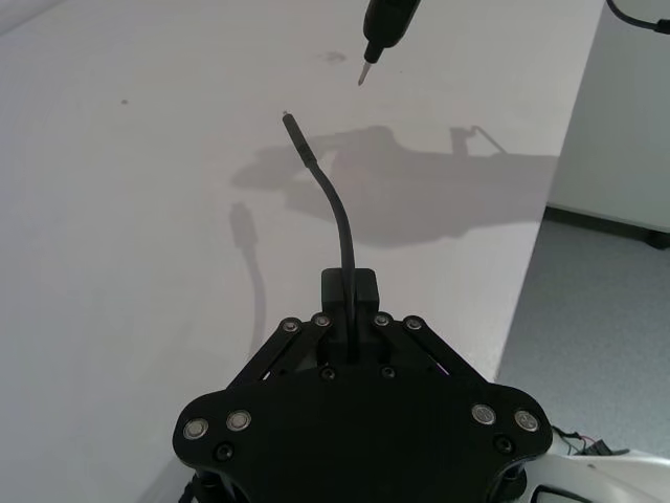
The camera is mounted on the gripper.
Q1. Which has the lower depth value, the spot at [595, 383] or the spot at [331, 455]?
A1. the spot at [331, 455]

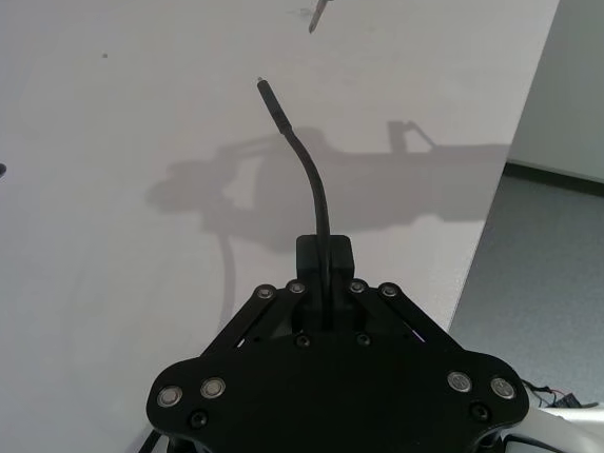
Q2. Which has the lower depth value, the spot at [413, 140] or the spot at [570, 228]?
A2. the spot at [413, 140]

